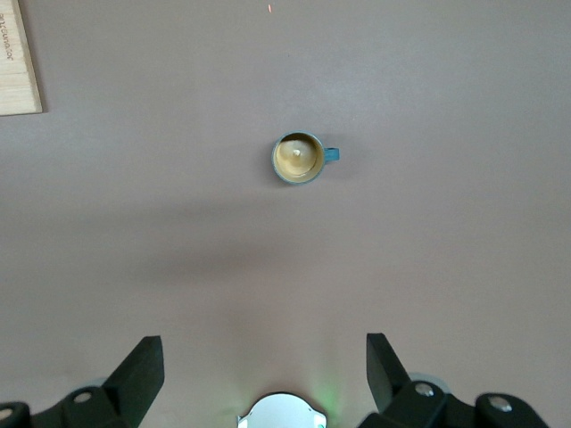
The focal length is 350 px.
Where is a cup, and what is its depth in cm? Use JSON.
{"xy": [300, 156], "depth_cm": 61.5}
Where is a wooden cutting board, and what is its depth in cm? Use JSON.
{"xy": [19, 86], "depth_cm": 59.5}
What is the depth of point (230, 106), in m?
0.602
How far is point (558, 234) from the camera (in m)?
0.646
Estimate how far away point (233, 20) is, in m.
0.572
